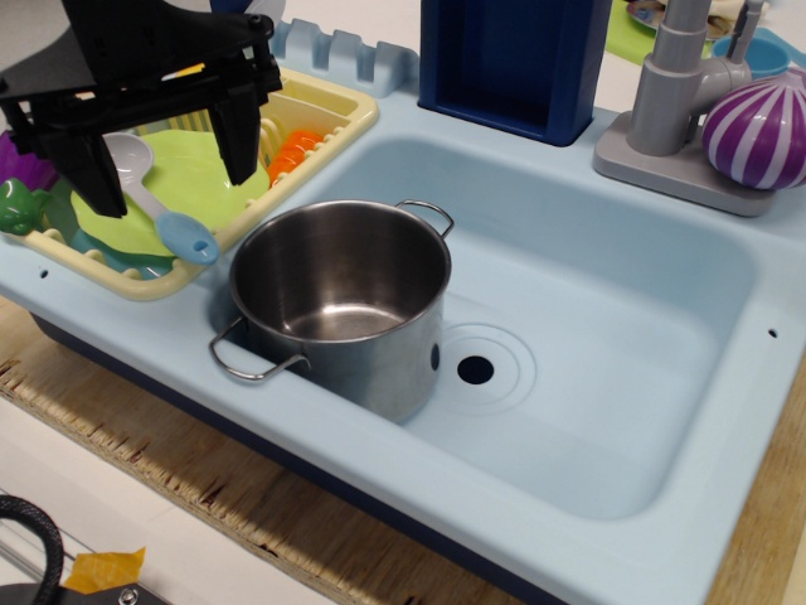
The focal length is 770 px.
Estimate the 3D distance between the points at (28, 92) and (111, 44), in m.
0.034
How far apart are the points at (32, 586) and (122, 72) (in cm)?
18.1
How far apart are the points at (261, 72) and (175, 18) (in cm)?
3.6
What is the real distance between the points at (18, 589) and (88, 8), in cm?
19.7
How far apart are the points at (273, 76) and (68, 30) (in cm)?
7.5
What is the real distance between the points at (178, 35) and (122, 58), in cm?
2.7
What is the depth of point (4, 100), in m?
0.259
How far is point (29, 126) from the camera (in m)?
0.276
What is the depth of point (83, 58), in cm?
27.0
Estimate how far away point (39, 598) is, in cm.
26.4
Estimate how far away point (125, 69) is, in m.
0.263
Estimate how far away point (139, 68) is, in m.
0.264
